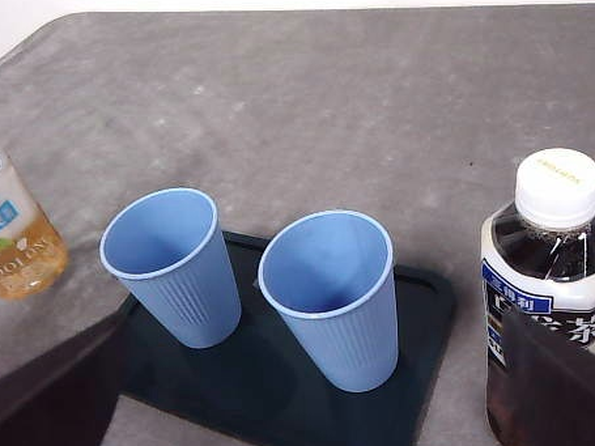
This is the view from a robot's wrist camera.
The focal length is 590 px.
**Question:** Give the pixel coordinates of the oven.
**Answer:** No oven visible.

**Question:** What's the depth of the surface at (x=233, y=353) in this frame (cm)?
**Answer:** ~45.0 centimeters.

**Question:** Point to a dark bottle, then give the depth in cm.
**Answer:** (x=553, y=294), 23.6 centimeters

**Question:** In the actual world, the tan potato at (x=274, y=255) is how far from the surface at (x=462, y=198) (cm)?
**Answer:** Not in the image.

